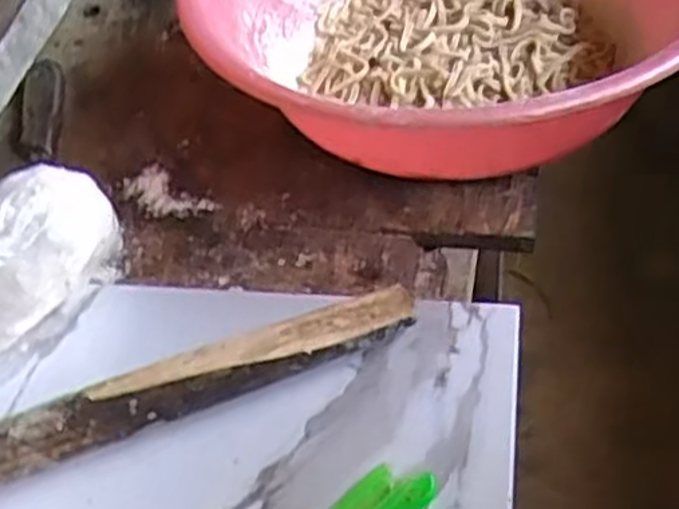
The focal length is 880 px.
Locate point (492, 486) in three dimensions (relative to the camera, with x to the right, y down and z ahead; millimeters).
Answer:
(86, 132, 491)

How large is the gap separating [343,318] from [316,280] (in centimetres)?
7.6

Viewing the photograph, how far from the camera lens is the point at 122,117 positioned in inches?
30.44

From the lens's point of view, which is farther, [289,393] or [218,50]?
[218,50]

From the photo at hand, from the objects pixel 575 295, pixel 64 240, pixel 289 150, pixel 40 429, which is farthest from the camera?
pixel 575 295

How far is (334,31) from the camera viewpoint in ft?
2.640

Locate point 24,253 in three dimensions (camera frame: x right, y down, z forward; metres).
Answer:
(-0.194, 0.000, 0.555)

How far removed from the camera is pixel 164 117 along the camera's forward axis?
772mm

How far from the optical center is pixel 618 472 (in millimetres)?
1669

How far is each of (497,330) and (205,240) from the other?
23.1 cm

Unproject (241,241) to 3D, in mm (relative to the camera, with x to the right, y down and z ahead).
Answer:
(-72, -9, 654)

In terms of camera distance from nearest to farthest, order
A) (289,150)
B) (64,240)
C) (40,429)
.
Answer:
(40,429) → (64,240) → (289,150)

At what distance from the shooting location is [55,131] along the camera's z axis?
2.494ft

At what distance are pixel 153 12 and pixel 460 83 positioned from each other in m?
0.344

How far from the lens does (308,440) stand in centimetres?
52.3

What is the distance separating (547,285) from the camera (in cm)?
170.4

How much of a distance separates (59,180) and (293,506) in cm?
27.1

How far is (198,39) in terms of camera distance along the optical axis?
647mm

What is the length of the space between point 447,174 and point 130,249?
0.788 feet

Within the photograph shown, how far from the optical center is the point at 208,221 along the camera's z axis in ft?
2.219

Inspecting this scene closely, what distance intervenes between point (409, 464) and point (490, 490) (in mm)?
48

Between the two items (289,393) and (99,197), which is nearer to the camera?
(289,393)

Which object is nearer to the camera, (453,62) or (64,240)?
(64,240)
